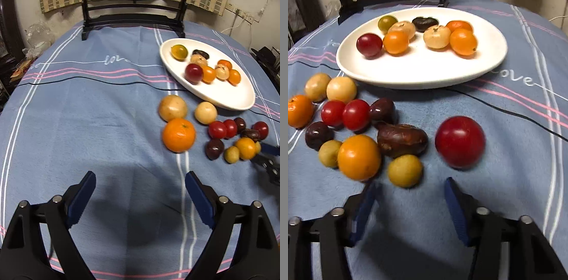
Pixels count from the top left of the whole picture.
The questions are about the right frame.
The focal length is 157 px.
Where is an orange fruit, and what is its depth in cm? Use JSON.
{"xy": [359, 157], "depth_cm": 11.2}
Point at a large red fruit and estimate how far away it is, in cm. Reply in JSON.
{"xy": [460, 142], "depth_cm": 10.3}
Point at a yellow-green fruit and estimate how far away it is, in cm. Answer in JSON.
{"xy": [404, 170], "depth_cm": 11.3}
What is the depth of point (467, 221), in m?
0.07
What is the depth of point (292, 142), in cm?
16.7
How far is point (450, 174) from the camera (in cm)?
12.4
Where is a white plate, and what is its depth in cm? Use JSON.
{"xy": [494, 59], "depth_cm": 15.0}
